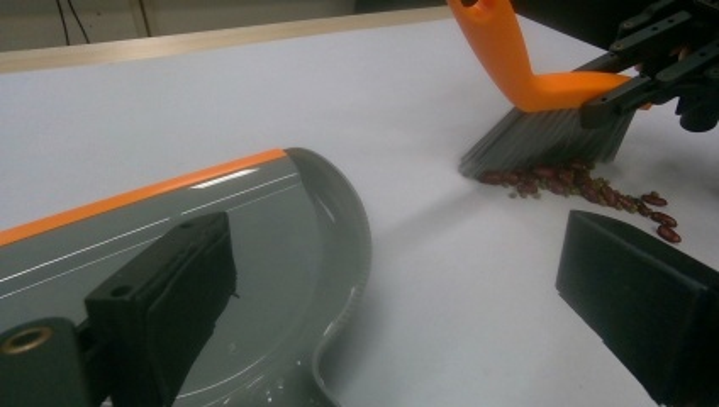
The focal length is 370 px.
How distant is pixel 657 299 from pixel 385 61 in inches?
14.77

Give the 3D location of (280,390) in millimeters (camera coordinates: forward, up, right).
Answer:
(147, -75, -32)

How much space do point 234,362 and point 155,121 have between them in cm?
19.6

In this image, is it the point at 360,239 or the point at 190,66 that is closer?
the point at 360,239

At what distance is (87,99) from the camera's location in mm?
274

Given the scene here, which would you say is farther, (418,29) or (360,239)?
(418,29)

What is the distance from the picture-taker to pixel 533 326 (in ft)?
0.60

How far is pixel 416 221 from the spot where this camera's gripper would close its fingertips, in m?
0.12

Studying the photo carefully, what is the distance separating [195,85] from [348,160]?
155 millimetres

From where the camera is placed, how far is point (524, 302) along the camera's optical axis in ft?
0.64

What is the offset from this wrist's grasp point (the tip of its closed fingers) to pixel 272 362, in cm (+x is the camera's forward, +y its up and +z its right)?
(4.0, -5.9, -4.6)

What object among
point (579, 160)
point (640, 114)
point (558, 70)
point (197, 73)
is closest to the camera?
point (579, 160)

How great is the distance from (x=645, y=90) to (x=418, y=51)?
0.844ft

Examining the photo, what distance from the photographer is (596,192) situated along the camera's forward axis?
26.9 cm

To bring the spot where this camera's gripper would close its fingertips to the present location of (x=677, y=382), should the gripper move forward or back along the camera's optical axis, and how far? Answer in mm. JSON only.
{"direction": "back", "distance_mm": 51}

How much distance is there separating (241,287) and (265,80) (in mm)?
218

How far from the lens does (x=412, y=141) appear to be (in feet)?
0.96

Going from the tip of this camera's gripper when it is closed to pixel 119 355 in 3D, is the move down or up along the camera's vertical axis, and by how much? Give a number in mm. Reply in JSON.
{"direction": "down", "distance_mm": 17}

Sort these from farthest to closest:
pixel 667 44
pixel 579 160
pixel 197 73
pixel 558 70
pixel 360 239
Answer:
pixel 558 70, pixel 197 73, pixel 579 160, pixel 667 44, pixel 360 239

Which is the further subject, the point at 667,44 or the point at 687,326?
the point at 667,44

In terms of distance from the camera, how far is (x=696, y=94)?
0.23m

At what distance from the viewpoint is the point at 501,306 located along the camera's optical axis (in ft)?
0.62

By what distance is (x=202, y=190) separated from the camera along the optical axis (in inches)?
8.47

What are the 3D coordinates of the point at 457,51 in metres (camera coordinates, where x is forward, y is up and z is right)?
(0.451, 0.187, 0.119)

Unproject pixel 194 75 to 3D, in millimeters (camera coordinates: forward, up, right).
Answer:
(321, 113, -145)

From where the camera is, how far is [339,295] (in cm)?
17.9

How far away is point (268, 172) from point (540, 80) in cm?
17.5
